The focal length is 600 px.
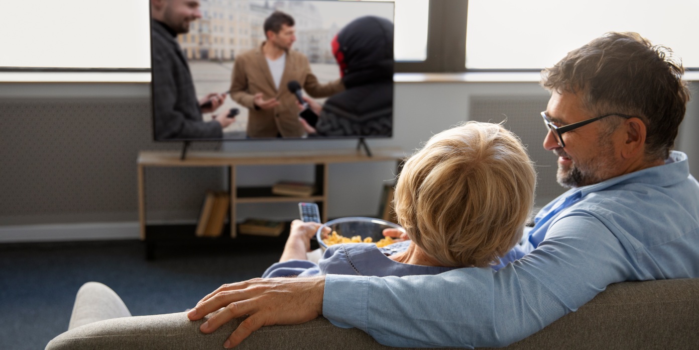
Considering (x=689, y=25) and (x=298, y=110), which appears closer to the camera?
(x=298, y=110)

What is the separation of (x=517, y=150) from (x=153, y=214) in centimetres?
295

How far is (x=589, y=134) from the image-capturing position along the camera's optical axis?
1.44 metres

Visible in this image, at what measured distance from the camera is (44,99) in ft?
10.8

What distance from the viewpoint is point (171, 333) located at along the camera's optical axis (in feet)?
2.95

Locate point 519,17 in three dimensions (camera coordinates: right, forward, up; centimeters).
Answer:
(114, 405, 106)

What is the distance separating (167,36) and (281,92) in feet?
2.14

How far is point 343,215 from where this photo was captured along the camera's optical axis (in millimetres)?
3871

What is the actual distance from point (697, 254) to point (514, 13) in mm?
3079

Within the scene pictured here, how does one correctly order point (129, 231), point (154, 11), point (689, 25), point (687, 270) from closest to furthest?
point (687, 270)
point (154, 11)
point (129, 231)
point (689, 25)

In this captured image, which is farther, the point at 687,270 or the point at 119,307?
the point at 119,307

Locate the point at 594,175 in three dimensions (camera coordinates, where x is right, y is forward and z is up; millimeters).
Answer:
(595, 1465, -1)

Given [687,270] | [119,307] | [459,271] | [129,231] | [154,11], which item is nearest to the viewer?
[459,271]

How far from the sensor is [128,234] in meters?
3.60

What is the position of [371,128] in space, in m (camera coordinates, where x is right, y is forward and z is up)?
(0.13, 3.47, 0.27)

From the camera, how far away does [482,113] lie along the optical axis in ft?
12.8

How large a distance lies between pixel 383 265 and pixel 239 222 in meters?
2.69

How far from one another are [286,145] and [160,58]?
37.4 inches

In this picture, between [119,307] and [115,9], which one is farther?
[115,9]

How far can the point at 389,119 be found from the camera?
3479 millimetres

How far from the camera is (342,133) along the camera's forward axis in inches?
135

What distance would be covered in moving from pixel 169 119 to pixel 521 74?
2.37 m

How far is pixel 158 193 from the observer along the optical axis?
11.7ft
